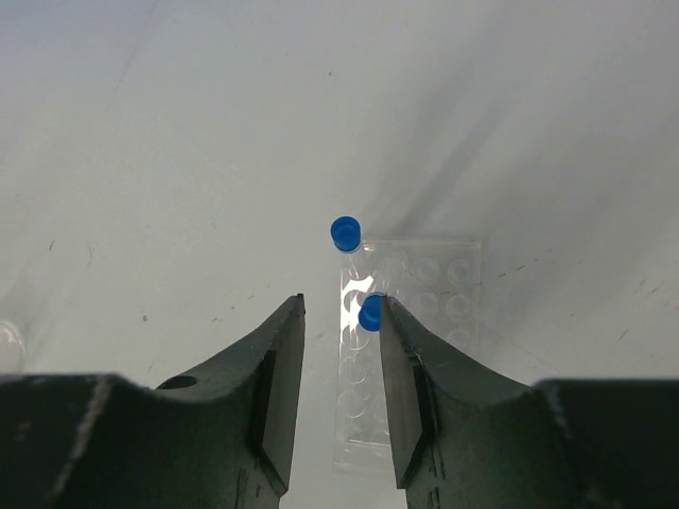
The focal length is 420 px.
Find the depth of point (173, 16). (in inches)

Approximately 12.1 in

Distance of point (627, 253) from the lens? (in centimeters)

Approximately 22.9 cm

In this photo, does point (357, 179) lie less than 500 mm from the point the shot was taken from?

Yes

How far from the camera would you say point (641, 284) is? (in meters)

Approximately 0.227 m

